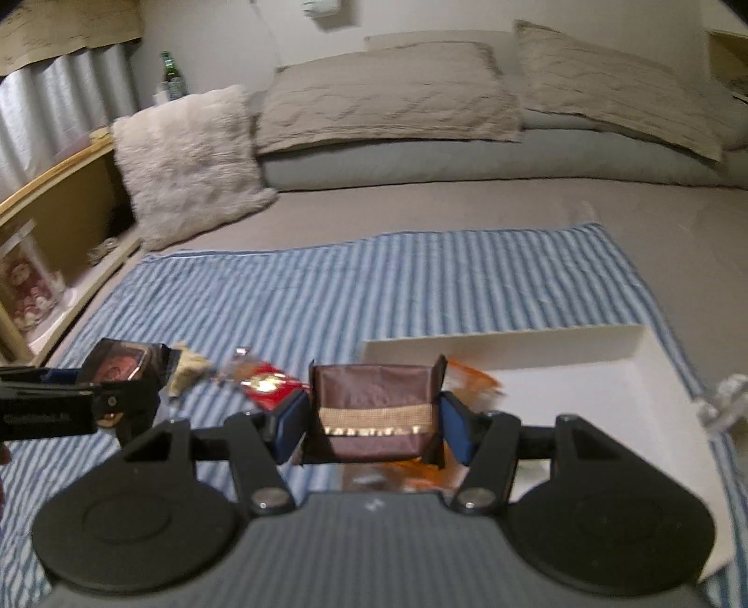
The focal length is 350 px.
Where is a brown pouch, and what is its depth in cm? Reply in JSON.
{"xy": [377, 407], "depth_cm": 12.9}
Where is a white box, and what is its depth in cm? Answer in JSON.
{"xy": [514, 349], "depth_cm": 34.1}
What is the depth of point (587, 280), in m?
0.43
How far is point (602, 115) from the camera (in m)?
0.67
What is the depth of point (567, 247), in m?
0.50
